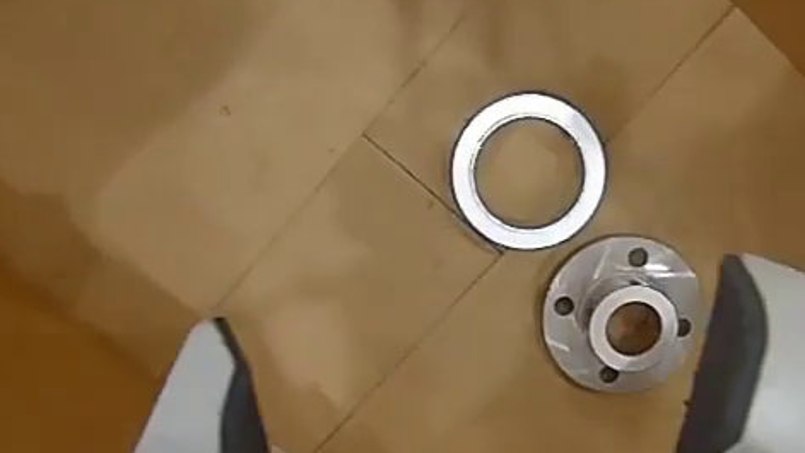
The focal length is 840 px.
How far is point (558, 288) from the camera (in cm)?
27.7
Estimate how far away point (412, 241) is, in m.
0.277
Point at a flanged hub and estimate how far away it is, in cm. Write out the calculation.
Pixel: (624, 317)
Opposite edges: (599, 392), (640, 237)
Size in pixels = √((640 − 599)² + (392 − 237)²) = 160 px
True size ≈ 5.5 cm
Depth = focal length × true size / size in pixels = 840 × 5.5 / 160 = 28.9 cm
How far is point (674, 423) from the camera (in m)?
0.301
